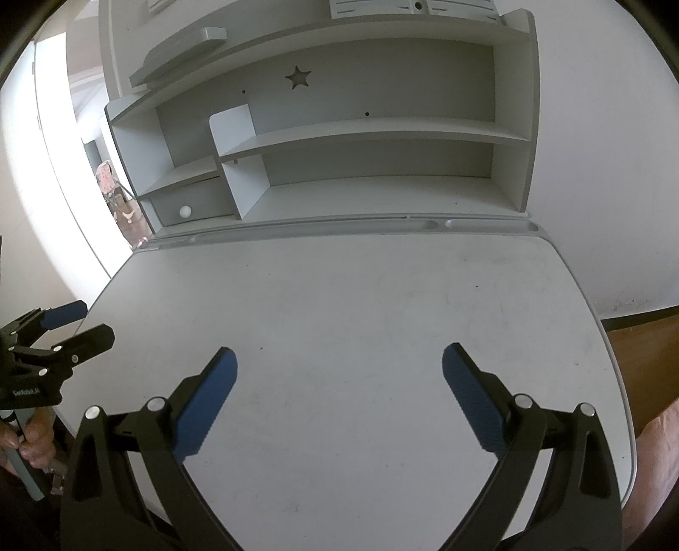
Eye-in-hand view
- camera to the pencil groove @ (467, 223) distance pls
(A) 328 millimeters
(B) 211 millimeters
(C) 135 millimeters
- A
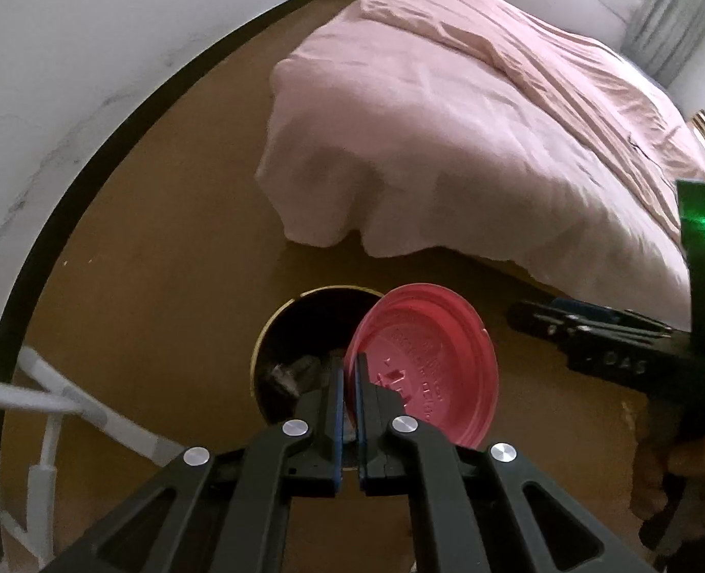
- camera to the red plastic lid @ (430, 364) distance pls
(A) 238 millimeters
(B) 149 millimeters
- B
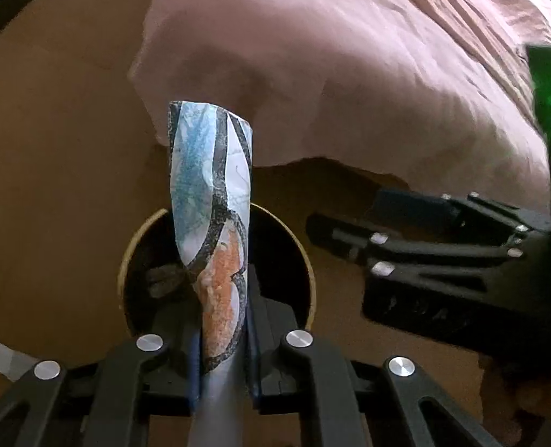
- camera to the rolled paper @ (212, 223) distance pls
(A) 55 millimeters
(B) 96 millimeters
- B
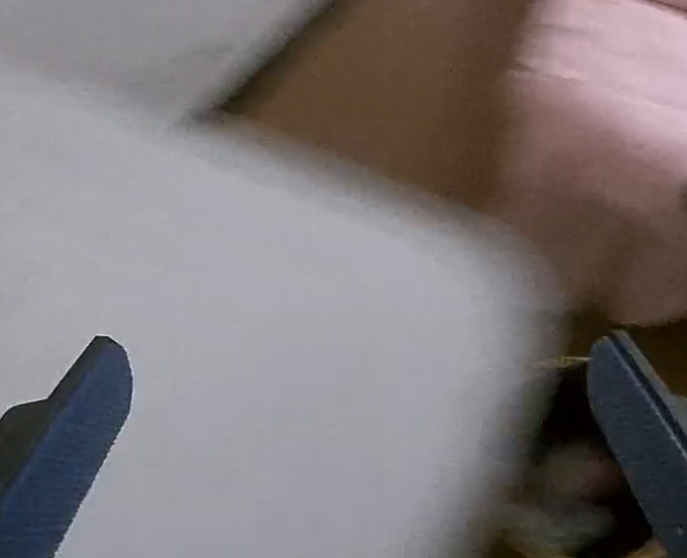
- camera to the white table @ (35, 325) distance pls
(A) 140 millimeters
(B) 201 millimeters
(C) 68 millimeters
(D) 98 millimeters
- B
